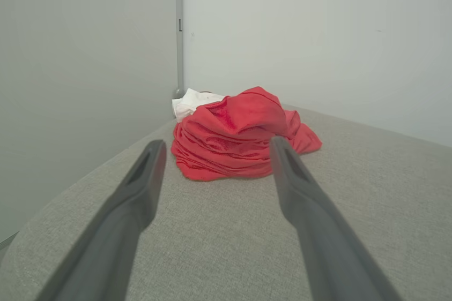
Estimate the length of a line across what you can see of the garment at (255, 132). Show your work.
Real span ≈ 18.9 cm
Edges: (175, 160), (300, 118)
Apparent span = sqrt((300 - 175)^2 + (160 - 118)^2) = 132 px
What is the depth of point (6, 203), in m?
0.53
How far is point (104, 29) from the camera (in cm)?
62.0
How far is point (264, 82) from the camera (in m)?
0.79
